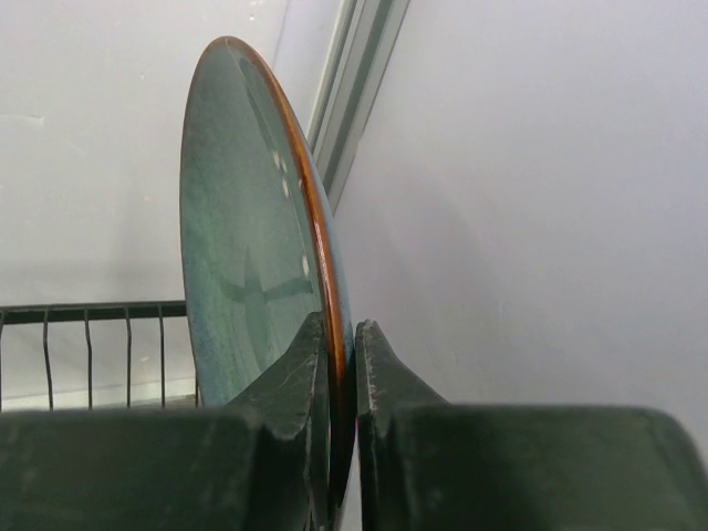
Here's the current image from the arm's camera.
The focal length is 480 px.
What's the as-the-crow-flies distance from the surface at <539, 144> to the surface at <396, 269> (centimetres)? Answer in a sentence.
Measured point to point, the surface at <539, 144> and the surface at <396, 269> are 13 cm apart.

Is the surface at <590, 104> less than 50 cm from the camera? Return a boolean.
True

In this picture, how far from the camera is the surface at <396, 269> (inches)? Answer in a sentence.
The distance between the lens and the surface at <396, 269> is 12 in.

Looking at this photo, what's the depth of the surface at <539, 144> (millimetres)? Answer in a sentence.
Seen from the camera, the surface at <539, 144> lies at a depth of 209 mm.

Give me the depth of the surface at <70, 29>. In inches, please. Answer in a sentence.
The z-distance from the camera to the surface at <70, 29> is 11 in.

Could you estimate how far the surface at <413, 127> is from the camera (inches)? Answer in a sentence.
The depth of the surface at <413, 127> is 12 in.

